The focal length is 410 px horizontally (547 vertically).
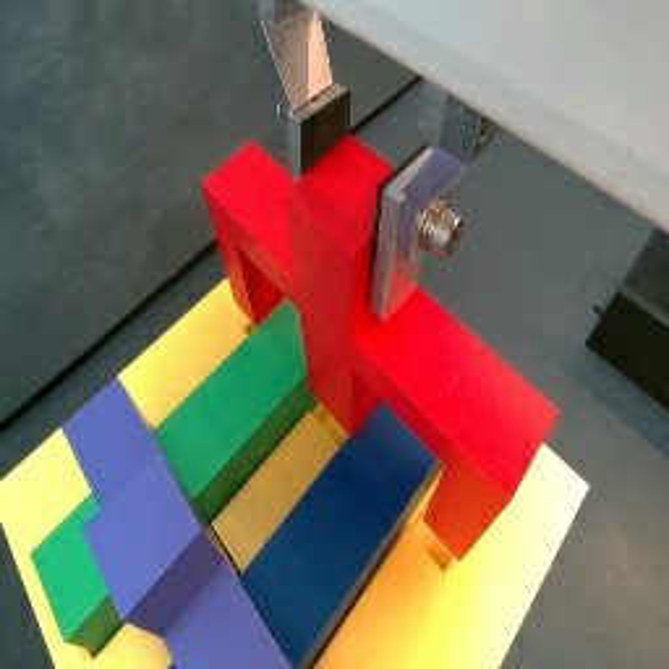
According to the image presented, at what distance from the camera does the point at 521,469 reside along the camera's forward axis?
12.9 centimetres

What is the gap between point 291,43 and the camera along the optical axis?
0.404 feet

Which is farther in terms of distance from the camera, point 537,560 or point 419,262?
point 537,560

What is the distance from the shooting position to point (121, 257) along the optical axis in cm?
33.2

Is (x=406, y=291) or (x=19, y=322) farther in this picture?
(x=19, y=322)

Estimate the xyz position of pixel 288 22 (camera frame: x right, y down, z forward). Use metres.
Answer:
(-0.011, -0.070, 0.120)

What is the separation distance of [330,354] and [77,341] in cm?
24.5

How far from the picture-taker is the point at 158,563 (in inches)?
5.19

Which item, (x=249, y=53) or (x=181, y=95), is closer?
(x=181, y=95)

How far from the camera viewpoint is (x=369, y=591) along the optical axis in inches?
7.68

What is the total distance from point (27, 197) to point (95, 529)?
0.249 m

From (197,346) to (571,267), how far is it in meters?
0.311

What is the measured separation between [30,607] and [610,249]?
0.481 m

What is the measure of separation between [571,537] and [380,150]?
0.317 meters

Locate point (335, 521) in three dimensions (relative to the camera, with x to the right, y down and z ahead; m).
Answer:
(0.004, 0.062, 0.183)

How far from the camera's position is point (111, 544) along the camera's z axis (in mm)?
135

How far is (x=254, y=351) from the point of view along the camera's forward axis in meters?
0.226

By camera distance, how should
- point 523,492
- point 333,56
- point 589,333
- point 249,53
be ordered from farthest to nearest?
point 333,56
point 249,53
point 589,333
point 523,492

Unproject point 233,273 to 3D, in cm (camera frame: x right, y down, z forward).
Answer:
(-5.1, -2.6, 22.4)

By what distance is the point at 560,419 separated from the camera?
11.36 inches

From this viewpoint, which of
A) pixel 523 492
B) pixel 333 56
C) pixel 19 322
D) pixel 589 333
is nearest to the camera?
pixel 523 492

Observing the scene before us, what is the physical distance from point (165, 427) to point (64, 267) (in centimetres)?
17.5

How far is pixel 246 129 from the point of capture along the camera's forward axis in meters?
0.380
